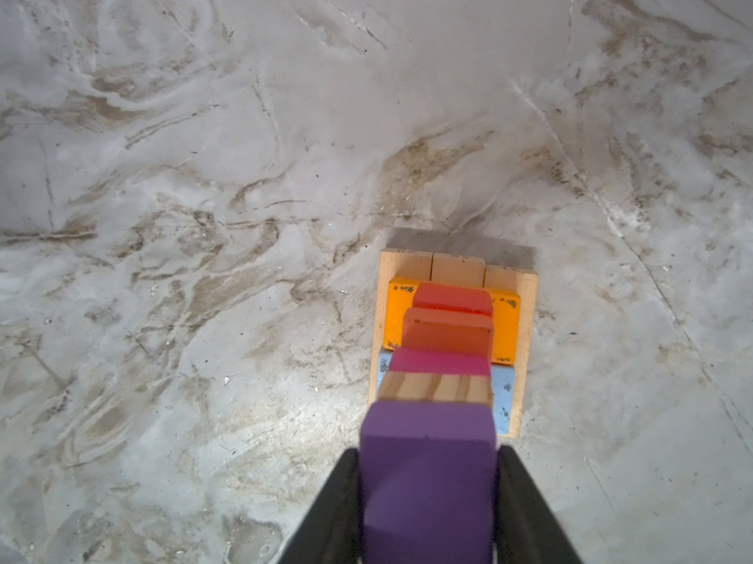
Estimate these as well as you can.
The distance separating the bare wood block near x=433, y=388 from the fingertips is 18 mm.
Right now, the purple cube near x=427, y=491 is 11 mm from the gripper tips.
